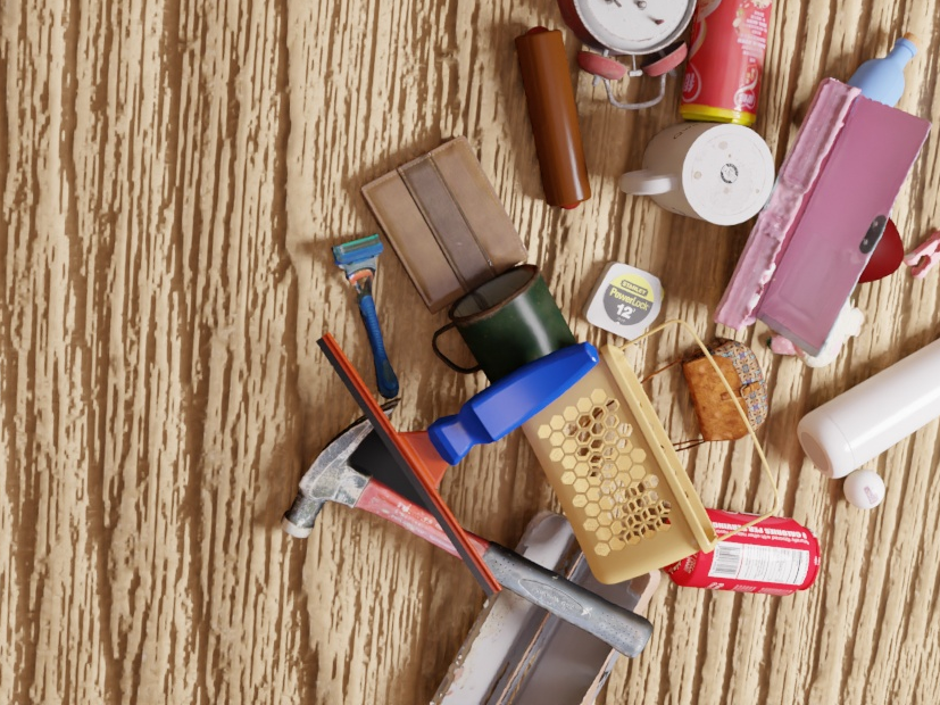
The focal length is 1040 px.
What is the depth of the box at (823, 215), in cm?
91.3
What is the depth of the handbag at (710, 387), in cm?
96.8
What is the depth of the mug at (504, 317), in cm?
88.0
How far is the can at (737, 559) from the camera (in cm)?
99.6
